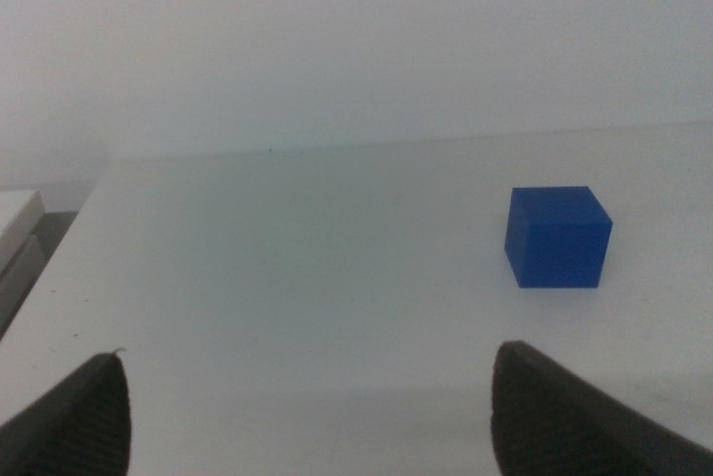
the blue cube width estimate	7 centimeters
